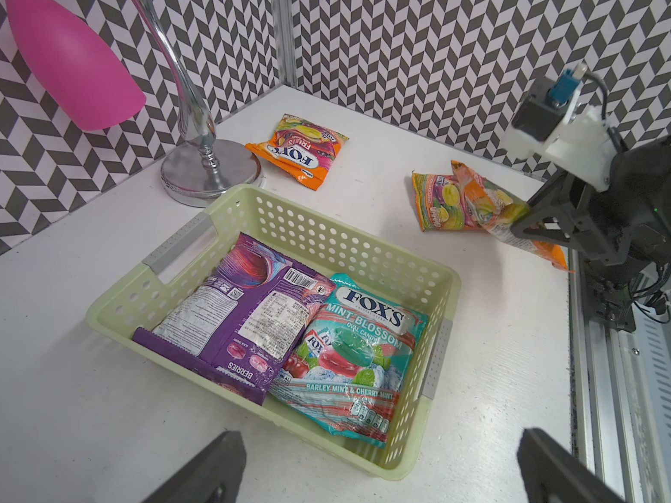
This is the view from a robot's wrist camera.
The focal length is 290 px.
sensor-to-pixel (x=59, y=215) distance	18 inches.
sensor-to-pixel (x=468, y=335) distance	14 inches.
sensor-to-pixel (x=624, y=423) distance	11 inches.
